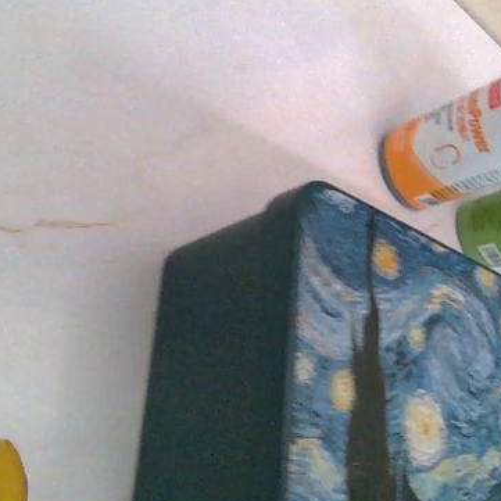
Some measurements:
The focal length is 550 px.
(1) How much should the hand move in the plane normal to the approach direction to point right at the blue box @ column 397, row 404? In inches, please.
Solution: 1.1 right, 1.0 down
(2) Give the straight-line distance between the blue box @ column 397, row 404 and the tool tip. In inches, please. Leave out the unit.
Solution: 2.3
